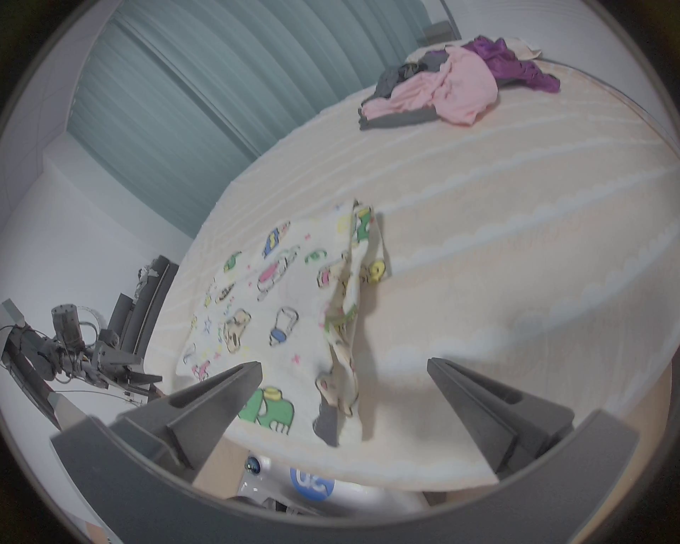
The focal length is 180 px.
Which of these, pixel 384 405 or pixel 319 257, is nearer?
pixel 384 405

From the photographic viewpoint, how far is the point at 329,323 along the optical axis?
0.127 metres

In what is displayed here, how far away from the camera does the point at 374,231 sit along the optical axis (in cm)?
17.1

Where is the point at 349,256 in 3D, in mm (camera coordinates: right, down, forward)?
(8, -13, 153)

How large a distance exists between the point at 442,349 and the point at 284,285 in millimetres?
143

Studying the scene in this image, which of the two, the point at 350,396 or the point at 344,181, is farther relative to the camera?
the point at 344,181

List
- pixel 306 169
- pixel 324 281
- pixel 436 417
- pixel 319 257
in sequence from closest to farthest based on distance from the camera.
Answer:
pixel 436 417, pixel 324 281, pixel 319 257, pixel 306 169

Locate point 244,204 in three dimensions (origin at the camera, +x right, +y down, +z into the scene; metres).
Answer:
(-0.320, -0.233, 0.556)

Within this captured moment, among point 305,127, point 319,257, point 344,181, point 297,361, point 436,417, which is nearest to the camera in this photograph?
point 436,417

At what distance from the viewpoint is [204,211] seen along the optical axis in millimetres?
1768

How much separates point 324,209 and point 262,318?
0.566 ft

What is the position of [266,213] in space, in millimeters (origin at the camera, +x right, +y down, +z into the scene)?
(-163, -133, 384)

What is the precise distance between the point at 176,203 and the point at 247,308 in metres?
2.441

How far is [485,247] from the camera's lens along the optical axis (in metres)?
0.118

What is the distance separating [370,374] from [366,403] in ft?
0.070

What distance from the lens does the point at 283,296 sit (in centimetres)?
16.5

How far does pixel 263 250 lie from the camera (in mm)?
233

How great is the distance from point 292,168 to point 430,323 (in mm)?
523

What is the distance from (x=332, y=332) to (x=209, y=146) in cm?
194.8

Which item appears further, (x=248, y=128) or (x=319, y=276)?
(x=248, y=128)

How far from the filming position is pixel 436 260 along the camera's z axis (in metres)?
0.136

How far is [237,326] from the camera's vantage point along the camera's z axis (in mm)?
176

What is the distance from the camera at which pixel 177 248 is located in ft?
6.111
